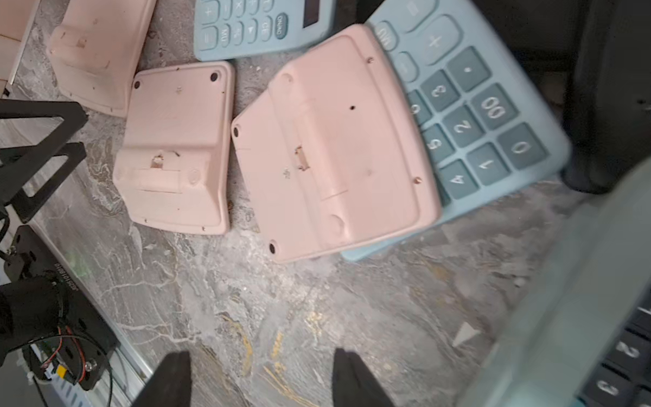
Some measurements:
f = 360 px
the surface at (48, 27) vs the surface at (604, 131), which is further away

surface at (48, 27)

the surface at (650, 235) or the surface at (122, 356) nearer to camera

surface at (650, 235)

What's the depth of the surface at (10, 82) in this frame? Use inches. Digits only.

16.6

